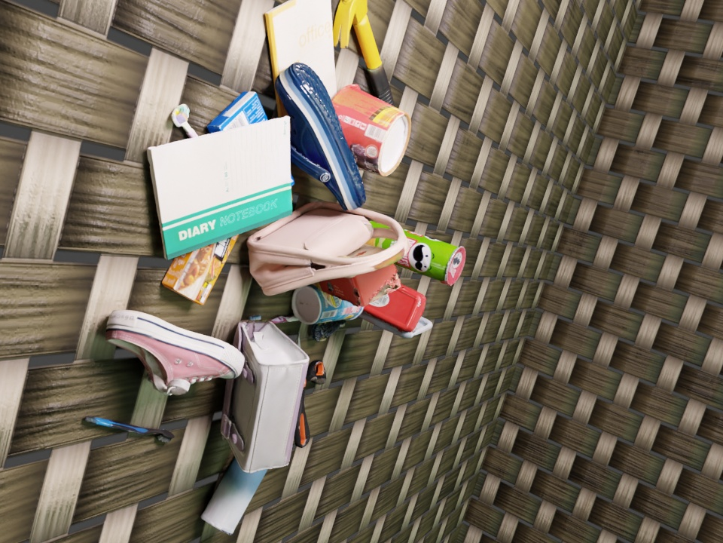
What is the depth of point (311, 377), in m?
1.278
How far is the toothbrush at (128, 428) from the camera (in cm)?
96.5
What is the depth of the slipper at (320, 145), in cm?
103.5
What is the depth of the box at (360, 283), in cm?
113.0
